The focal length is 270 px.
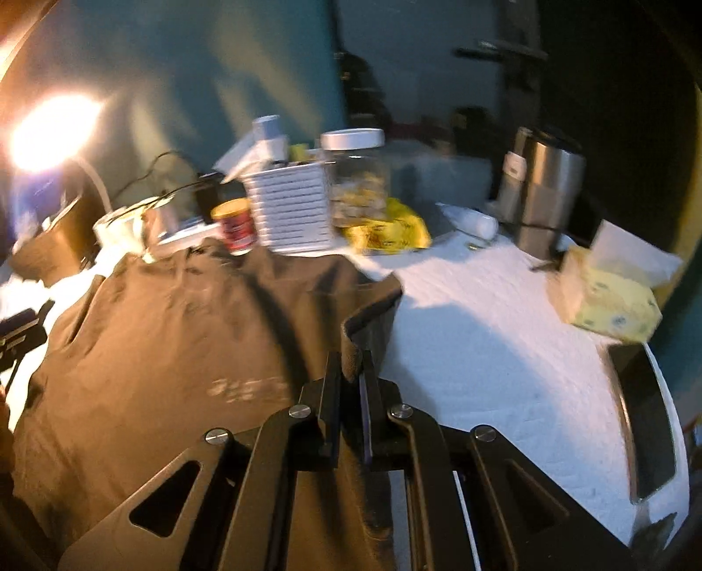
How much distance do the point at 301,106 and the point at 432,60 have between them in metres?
0.248

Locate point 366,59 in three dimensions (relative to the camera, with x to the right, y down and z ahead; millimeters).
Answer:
(30, -367, 326)

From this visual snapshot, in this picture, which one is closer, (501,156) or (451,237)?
(451,237)

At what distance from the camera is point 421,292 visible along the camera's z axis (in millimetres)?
267

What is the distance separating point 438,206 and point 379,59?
27.0 centimetres

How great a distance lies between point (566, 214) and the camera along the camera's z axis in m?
0.242

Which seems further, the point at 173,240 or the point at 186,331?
the point at 173,240

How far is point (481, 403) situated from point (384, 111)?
44.6 cm

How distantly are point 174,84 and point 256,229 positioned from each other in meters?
0.272

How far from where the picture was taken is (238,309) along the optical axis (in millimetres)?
232

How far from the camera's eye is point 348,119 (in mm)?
313

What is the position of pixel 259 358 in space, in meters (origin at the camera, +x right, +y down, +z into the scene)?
(-0.069, 0.057, 0.200)

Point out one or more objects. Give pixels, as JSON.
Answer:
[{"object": "dark phone", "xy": [645, 421]}, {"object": "tissue pack", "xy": [610, 299]}]

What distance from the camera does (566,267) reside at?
235 millimetres

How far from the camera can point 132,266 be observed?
12.72 inches

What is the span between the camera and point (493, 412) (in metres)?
0.161

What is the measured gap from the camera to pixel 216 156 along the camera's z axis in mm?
348

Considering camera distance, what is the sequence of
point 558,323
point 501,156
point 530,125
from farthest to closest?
1. point 501,156
2. point 530,125
3. point 558,323
